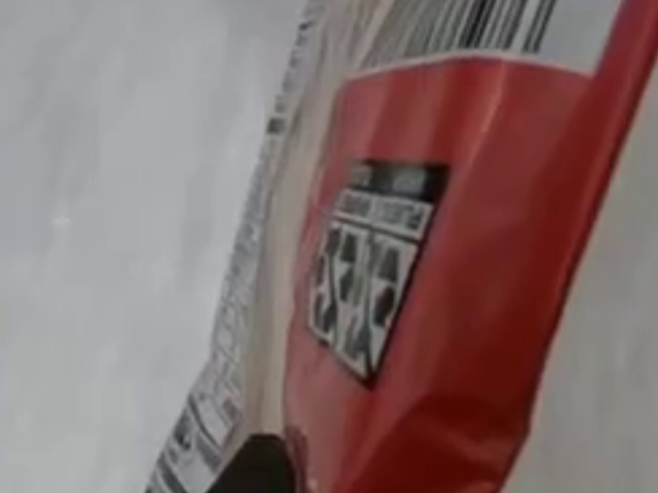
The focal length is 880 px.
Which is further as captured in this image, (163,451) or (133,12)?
(133,12)

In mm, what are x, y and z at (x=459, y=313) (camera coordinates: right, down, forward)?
(9, 5, 65)

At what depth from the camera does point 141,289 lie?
182 millimetres

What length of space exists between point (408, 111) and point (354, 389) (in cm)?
2.6

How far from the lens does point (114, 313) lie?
180 mm

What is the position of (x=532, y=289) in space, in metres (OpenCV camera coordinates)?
(0.014, 0.003, 0.064)

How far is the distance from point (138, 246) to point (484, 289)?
132mm

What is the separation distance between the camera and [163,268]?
0.184 meters

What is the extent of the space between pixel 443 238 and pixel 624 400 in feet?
0.376

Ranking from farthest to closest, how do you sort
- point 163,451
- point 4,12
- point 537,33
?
point 4,12 > point 163,451 > point 537,33

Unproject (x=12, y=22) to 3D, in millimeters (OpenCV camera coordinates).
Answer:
(-78, -55, 214)

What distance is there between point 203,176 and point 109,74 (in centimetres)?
3.7

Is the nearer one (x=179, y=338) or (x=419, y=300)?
(x=419, y=300)

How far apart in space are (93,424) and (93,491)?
0.045 ft

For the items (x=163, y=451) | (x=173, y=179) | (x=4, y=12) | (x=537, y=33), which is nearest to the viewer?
(x=537, y=33)

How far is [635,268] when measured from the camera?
179 mm

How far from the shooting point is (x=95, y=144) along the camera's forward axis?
0.648 ft

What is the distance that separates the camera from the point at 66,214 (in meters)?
0.190

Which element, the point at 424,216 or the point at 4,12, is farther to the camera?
the point at 4,12

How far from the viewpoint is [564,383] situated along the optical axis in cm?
17.0

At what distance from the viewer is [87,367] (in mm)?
175

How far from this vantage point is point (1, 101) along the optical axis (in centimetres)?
20.4

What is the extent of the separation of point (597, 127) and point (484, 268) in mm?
12
